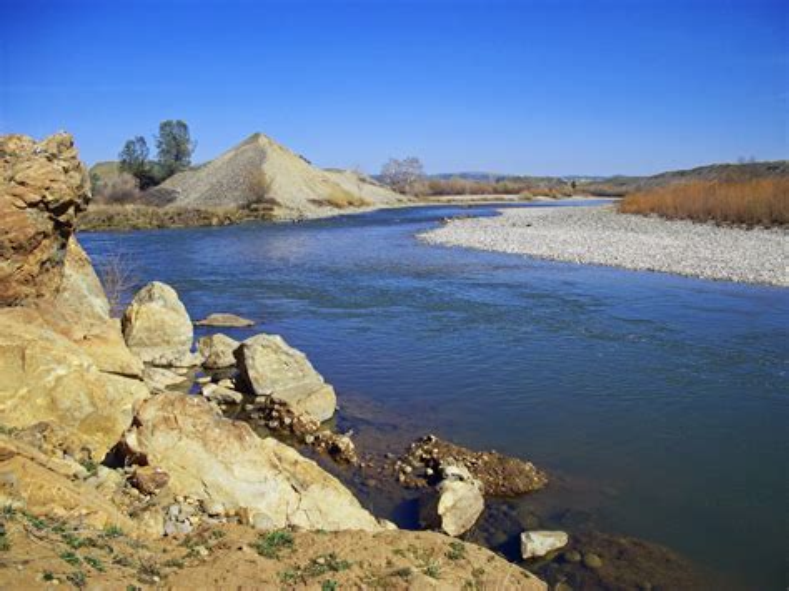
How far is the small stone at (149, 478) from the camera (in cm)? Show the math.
Edges: (129, 480), (168, 480)
Actual span: about 37.2 cm
Span in pixels = 168 - 129 = 39 px
Focal length: about 630 px
Depth = focal length * actual span / span in pixels = 630 * 37.2 / 39 = 600.9 cm
